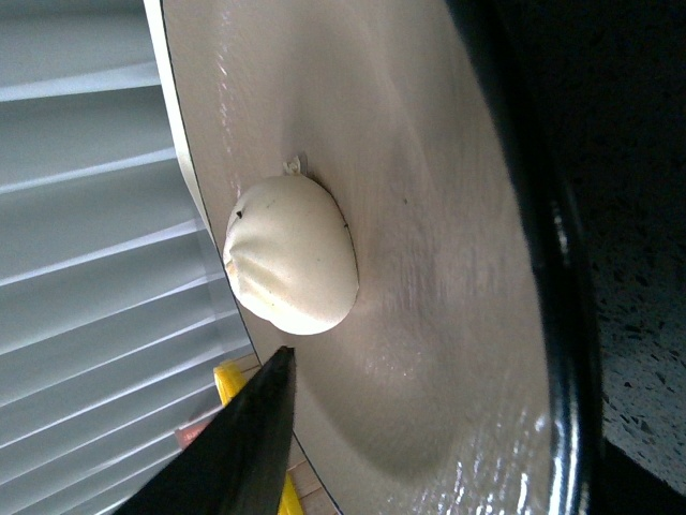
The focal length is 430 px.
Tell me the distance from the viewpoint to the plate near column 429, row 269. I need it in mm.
Around 103 mm.

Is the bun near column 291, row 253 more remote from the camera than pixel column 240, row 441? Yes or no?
Yes.

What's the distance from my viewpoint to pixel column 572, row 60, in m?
Around 0.08 m.

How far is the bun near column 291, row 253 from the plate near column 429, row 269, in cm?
Around 5 cm.

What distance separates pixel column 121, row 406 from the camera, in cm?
Around 101 cm.

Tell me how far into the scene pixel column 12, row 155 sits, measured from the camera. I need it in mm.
Around 530 mm.

